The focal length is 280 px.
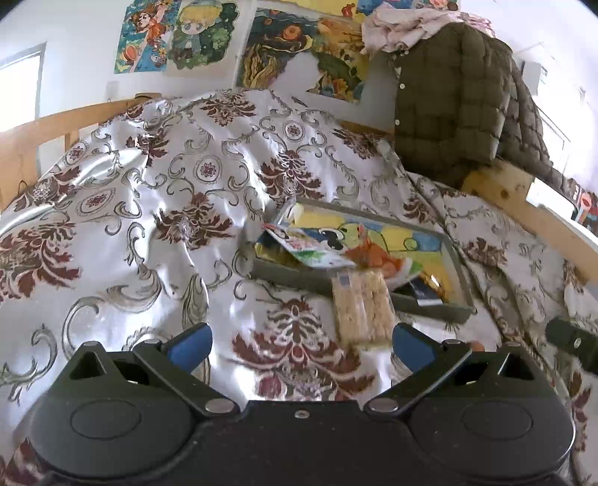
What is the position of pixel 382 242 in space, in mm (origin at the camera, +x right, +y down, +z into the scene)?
(163, -33, 558)

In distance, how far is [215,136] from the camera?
62.0 centimetres

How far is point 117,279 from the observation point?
10.83 inches

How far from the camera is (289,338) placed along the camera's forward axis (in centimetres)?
31.8

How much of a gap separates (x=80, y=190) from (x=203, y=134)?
32.3 centimetres

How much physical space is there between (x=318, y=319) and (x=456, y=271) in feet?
0.988

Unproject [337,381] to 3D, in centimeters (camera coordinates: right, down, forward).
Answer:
(3.8, 13.5, 28.4)

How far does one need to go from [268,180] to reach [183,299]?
38.8cm

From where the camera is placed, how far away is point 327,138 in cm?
73.3

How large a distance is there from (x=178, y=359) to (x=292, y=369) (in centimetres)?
20.9

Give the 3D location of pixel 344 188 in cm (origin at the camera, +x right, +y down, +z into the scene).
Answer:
(10.4, -17.4, 67.6)

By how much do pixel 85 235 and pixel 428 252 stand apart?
0.612m

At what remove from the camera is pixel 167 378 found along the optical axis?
0.223 feet

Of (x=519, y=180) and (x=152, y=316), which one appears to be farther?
(x=519, y=180)

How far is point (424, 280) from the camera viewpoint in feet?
1.371

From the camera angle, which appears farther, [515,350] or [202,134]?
[202,134]

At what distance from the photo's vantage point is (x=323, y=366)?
29.8cm

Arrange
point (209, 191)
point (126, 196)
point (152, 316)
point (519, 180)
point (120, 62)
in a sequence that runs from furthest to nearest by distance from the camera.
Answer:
1. point (120, 62)
2. point (519, 180)
3. point (209, 191)
4. point (126, 196)
5. point (152, 316)

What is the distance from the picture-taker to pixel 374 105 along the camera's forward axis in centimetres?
107.9

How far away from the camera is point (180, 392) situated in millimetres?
62

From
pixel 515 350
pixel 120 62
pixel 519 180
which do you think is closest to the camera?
pixel 515 350

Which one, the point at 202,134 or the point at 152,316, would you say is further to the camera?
the point at 202,134

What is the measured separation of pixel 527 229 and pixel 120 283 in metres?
0.805
